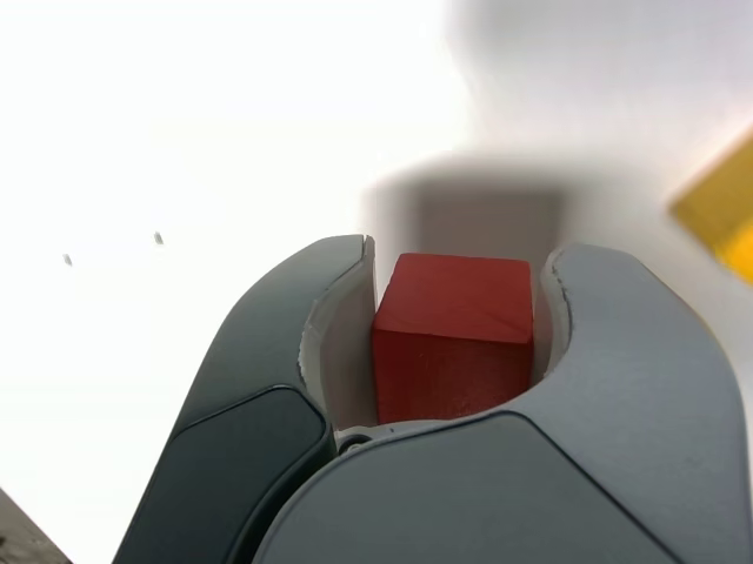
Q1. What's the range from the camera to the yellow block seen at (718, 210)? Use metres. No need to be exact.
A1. roughly 0.15 m

